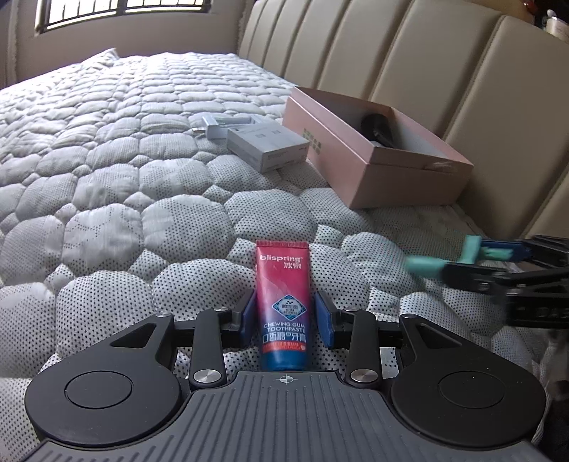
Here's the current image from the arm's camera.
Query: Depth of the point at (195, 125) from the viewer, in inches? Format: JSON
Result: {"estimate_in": 13.1}
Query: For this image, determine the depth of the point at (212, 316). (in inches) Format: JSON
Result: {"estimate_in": 3.6}
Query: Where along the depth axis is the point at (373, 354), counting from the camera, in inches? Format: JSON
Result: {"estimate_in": 2.7}
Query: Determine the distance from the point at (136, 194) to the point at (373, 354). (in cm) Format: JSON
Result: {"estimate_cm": 21.8}
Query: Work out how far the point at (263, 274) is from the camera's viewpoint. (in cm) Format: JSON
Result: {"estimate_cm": 14.7}
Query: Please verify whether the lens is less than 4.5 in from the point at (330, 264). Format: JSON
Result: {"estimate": false}
